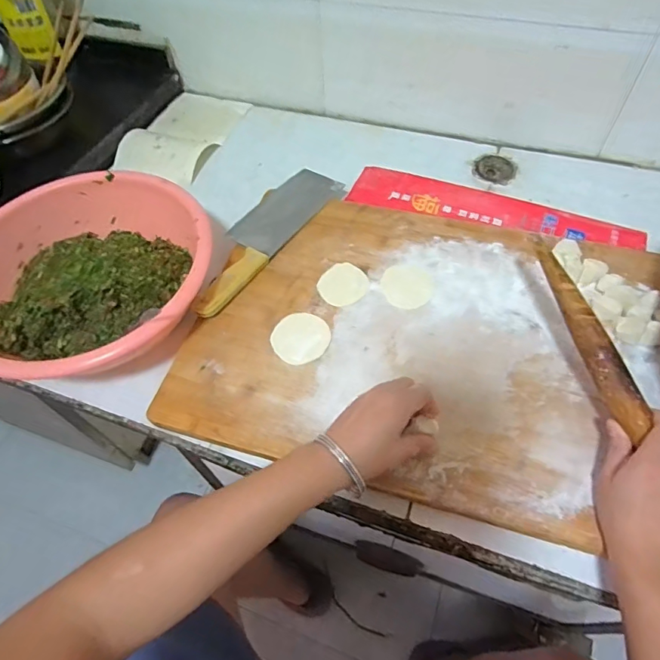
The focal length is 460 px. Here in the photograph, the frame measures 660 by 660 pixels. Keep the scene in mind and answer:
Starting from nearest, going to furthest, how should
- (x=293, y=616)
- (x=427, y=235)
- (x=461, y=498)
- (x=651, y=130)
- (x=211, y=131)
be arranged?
1. (x=461, y=498)
2. (x=427, y=235)
3. (x=651, y=130)
4. (x=211, y=131)
5. (x=293, y=616)

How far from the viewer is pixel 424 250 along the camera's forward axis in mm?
586

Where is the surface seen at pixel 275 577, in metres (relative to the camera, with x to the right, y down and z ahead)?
(-0.119, 0.537, 0.997)

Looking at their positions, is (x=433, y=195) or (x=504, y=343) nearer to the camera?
(x=504, y=343)

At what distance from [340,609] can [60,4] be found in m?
1.23

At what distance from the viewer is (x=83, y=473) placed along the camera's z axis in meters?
1.27

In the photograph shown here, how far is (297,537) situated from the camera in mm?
1022

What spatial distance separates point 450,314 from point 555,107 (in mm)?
407

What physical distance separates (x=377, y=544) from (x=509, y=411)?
0.48 meters

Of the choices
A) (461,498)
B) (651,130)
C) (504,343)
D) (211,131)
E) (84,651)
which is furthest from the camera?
(211,131)

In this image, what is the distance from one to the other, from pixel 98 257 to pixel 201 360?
0.608 ft

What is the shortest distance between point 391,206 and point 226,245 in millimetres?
244

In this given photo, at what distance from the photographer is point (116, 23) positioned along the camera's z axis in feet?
2.58

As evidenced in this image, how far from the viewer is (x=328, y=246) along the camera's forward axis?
60.0 centimetres

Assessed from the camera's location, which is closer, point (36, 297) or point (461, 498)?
point (461, 498)

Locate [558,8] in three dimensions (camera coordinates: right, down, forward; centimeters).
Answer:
(30.6, -43.1, 61.6)

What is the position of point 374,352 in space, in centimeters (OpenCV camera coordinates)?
(5.0, 2.5, 51.1)

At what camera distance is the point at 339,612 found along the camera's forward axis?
3.266 ft

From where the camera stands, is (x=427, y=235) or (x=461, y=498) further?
(x=427, y=235)

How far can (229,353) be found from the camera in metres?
0.52

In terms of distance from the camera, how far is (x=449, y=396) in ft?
1.56

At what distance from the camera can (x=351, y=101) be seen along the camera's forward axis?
0.77 metres

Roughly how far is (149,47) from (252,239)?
481 mm
